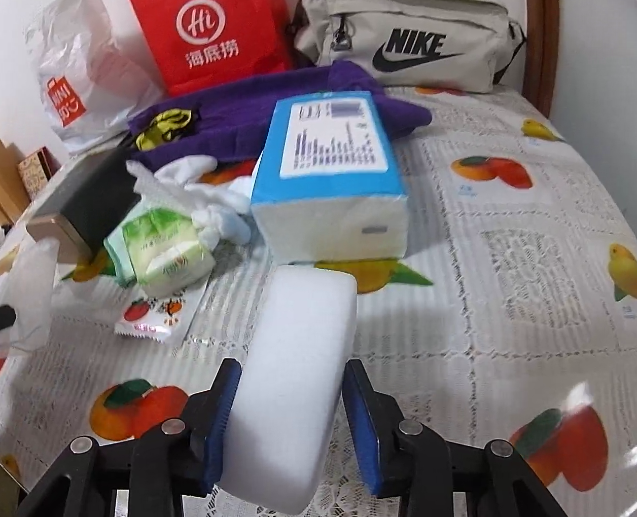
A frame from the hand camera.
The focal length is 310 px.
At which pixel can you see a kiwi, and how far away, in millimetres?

no kiwi visible

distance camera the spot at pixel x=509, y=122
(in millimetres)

roughly 334mm

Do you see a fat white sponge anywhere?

yes

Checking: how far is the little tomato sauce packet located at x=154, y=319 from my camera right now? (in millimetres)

roughly 183mm

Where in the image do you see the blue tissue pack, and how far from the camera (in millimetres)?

x=329, y=182, 172mm

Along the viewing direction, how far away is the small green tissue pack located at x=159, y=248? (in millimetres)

roughly 195mm

